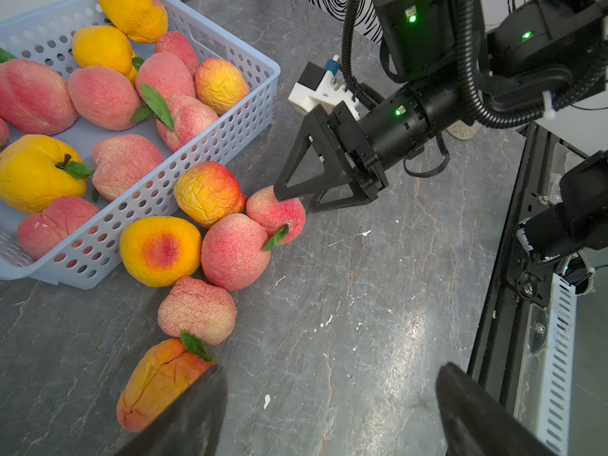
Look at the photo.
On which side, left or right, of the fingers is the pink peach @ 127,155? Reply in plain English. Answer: For the pink peach @ 127,155, it's left.
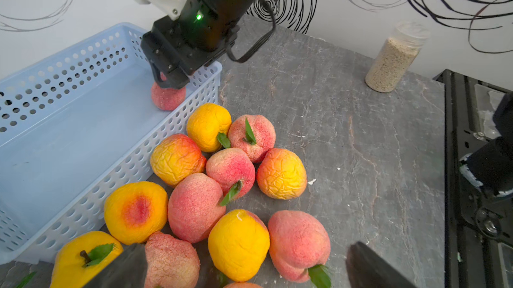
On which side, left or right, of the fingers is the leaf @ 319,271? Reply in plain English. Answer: For the leaf @ 319,271, it's right.
